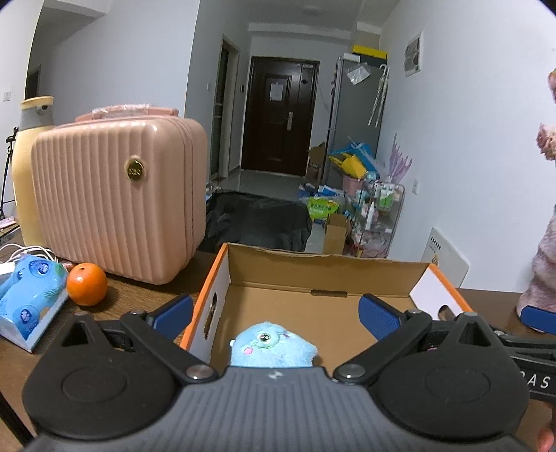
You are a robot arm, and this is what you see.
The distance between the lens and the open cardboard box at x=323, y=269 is 37.6 centimeters.
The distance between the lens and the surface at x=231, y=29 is 274.2 centimeters.
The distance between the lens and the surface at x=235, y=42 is 301.8 centimeters.
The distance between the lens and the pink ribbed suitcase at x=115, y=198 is 28.8 centimeters.
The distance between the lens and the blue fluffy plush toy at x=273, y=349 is 24.1 centimeters.
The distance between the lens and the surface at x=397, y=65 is 193.7 centimeters.
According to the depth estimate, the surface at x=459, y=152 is 101.8 centimeters from the camera.
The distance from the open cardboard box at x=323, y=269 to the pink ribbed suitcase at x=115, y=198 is 30.8 centimeters.
